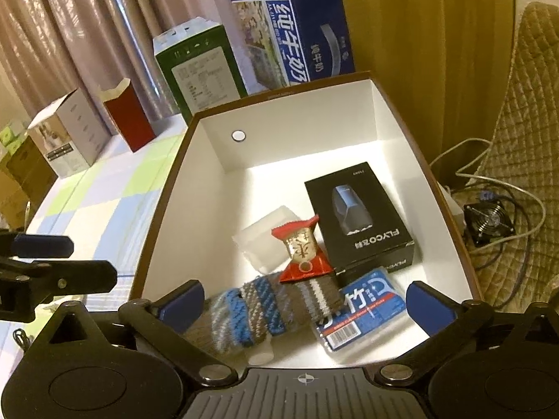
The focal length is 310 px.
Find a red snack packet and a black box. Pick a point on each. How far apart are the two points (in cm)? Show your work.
Red snack packet: at (309, 263), depth: about 28.1 cm
Black box: at (364, 233), depth: about 28.9 cm
Difference in the image plane: about 5.8 cm
Depth difference = 28.9 - 28.1 = 0.8 cm
Straight-line distance = sqrt(difference in the image plane^2 + depth difference^2) = sqrt(5.8^2 + 0.8^2) = 5.9 cm
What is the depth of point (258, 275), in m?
0.341
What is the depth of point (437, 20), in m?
0.537
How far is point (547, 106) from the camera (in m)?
0.439
